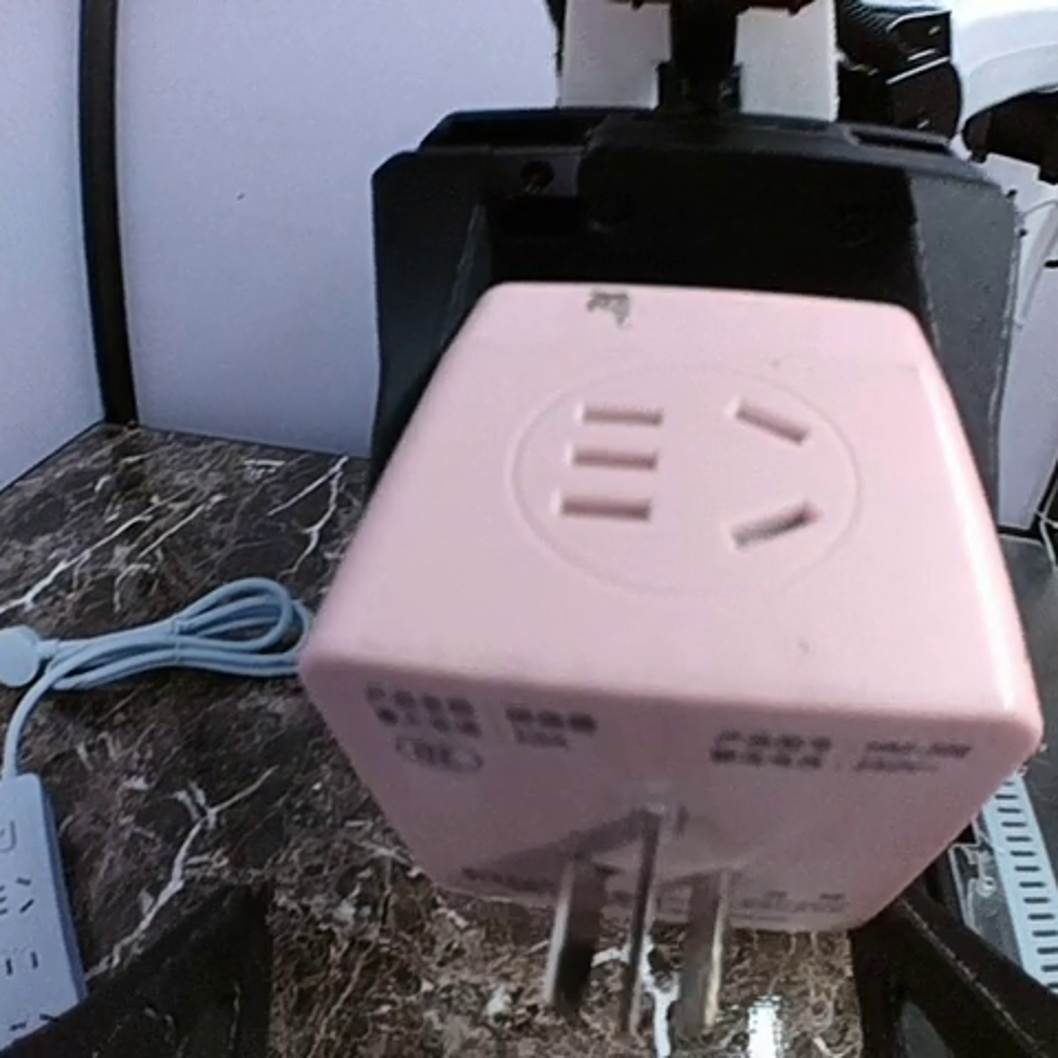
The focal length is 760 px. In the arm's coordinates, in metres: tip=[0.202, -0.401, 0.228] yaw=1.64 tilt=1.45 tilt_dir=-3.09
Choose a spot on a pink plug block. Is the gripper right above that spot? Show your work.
Pink plug block: pixel (673, 560)
Going straight down, the gripper lands at: (572, 933)
Offset right in the picture ~ 0.001 m
Offset up in the picture ~ -0.002 m
Picture right, in the arm's axes = (cos(yaw), sin(yaw)) = (cos(1.64), sin(1.64)) = (-0.069, 0.998)
Picture up, in the arm's axes = (-sin(yaw), cos(yaw)) = (-0.998, -0.069)
Move = offset right * picture right + offset up * picture up = 0.001 * (-0.069, 0.998) + (-0.002) * (-0.998, -0.069) = (0.002, 0.001) m
Target = tip + move = (0.202, -0.401) + (0.002, 0.001) = (0.204, -0.400) m
Length of the move = sqrt(0.002**2 + 0.001**2) = 0.002 m
Lined up (within 0.02 m)? 0.002 < 0.02, so yes
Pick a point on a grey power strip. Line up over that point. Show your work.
Grey power strip: pixel (27, 948)
Going straight down, the gripper lands at: (572, 933)
Offset right in the picture ~ -0.207 m
Offset up in the picture ~ 0.054 m
Picture right, in the arm's axes = (cos(yaw), sin(yaw)) = (cos(1.64), sin(1.64)) = (-0.069, 0.998)
Picture up, in the arm's axes = (-sin(yaw), cos(yaw)) = (-0.998, -0.069)
Move = offset right * picture right + offset up * picture up = -0.207 * (-0.069, 0.998) + 0.054 * (-0.998, -0.069) = (-0.040, -0.210) m
Target = tip + move = (0.202, -0.401) + (-0.040, -0.210) = (0.162, -0.611) m
Length of the move = sqrt((-0.040)**2 + (-0.210)**2) = 0.214 m
Lined up before the move (within 0.02 m)? 0.214 >= 0.02, so no
